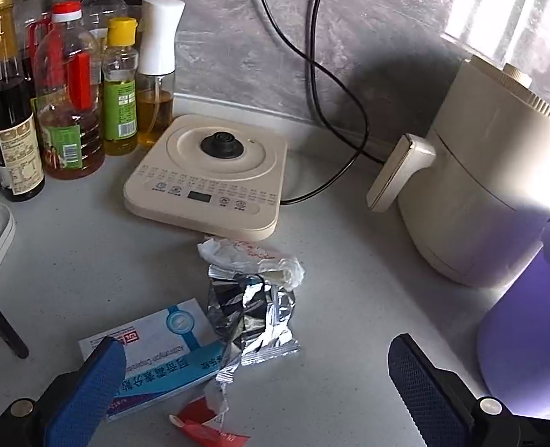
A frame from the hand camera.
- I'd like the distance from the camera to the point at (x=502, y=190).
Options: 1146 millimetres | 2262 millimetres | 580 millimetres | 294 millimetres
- 294 millimetres
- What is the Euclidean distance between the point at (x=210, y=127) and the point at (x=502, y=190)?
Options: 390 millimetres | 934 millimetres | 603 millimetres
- 390 millimetres
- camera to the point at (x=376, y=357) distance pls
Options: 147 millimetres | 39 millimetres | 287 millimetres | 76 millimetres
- 287 millimetres
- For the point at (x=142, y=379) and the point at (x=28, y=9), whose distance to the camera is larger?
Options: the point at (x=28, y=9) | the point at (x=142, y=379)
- the point at (x=28, y=9)
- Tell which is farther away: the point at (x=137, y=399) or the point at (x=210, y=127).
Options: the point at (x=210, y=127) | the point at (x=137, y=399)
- the point at (x=210, y=127)
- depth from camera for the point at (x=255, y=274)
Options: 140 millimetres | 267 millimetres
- 267 millimetres
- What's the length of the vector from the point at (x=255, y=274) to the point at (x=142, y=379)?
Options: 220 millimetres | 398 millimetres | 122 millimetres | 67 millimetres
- 122 millimetres
